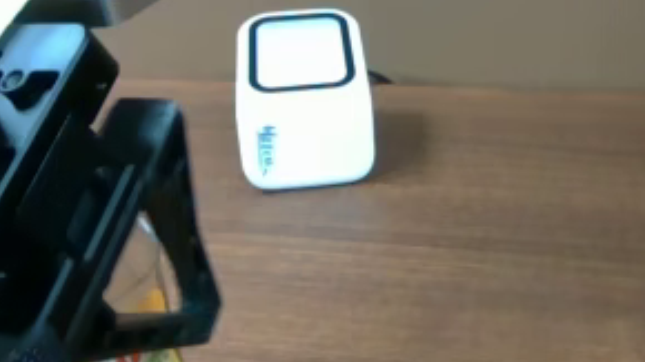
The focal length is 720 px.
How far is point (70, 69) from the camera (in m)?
0.153
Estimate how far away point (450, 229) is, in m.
0.446
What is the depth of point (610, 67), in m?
0.621
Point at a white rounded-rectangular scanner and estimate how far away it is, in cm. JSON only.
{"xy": [301, 67], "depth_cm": 50.3}
